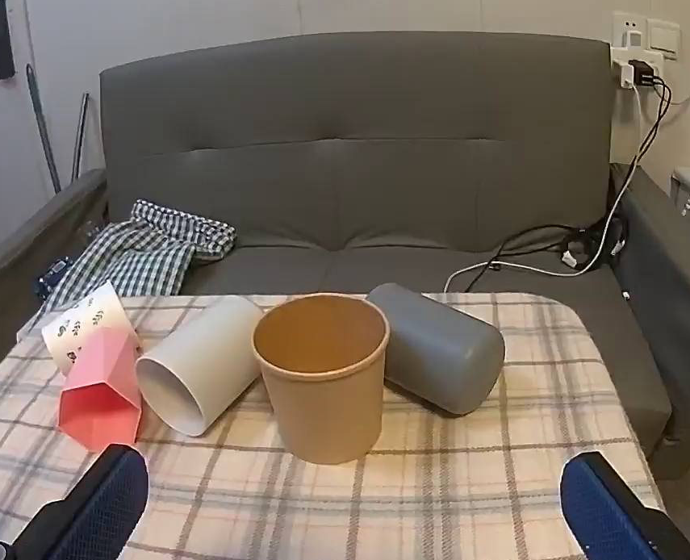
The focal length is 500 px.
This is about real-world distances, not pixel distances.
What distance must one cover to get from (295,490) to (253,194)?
2.759 ft

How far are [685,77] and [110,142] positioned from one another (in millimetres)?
1377

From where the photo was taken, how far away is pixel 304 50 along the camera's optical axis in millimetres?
940

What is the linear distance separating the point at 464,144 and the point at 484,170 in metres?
0.067

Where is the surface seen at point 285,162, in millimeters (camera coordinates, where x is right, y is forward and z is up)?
(-126, 1024, 248)

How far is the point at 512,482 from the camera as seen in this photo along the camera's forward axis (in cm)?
29.0

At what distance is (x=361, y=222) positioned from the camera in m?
1.038

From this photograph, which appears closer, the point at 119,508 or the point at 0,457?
the point at 119,508

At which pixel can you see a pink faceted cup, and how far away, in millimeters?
(102, 394), 338 millimeters

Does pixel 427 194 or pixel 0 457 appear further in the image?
pixel 427 194

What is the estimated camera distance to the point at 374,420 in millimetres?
315

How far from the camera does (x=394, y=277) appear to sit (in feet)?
3.073

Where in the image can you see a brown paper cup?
(325, 386)

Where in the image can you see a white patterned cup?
(82, 326)

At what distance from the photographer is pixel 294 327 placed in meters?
0.342

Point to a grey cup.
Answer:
(441, 350)

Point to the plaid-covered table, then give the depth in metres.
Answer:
(357, 556), 0.254 metres

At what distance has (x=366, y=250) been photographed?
1.040 metres

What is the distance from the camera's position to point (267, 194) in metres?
1.053

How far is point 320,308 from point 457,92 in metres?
0.729

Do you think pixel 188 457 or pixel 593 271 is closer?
pixel 188 457

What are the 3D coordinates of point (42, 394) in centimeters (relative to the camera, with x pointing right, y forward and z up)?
(-28.1, 39.0, -10.1)
